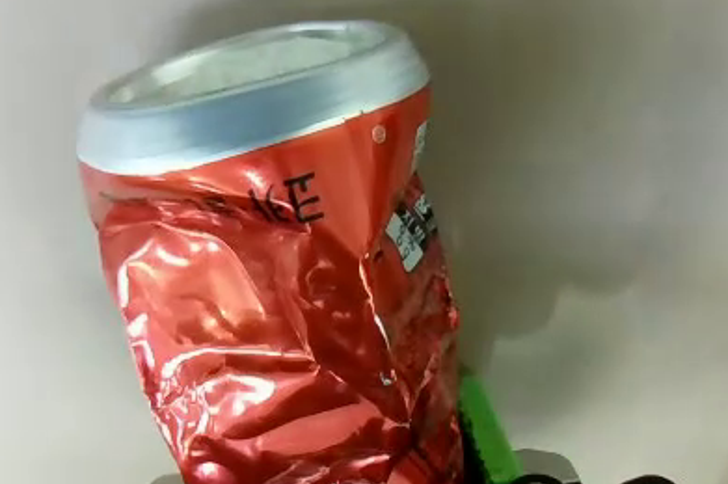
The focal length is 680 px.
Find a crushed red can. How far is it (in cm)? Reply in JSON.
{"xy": [276, 270], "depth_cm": 8.8}
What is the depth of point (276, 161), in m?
0.083
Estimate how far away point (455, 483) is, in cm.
10.9
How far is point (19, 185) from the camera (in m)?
0.135
